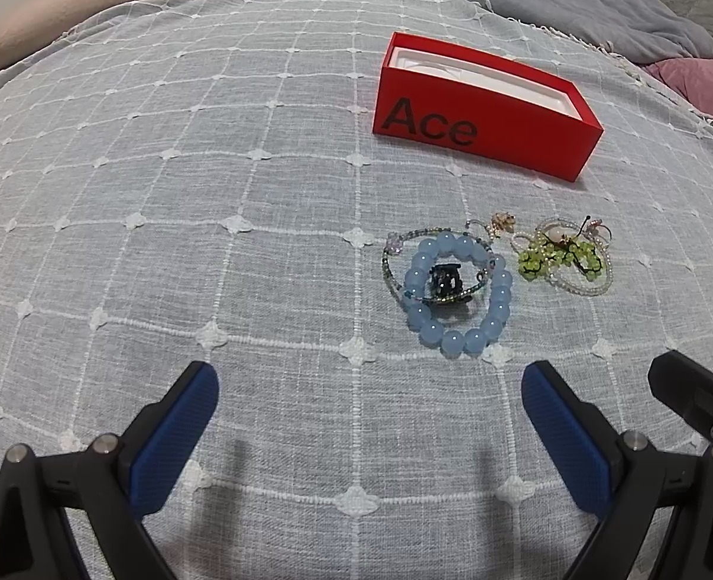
* **point x=127, y=331 distance from point x=556, y=351 (cm):** 23
* **closer one (point x=421, y=64, point x=501, y=297):** point x=501, y=297
* **dist point x=142, y=15 to point x=501, y=297 (cm):** 77
* **point x=127, y=331 vs point x=142, y=15 nearer camera:** point x=127, y=331
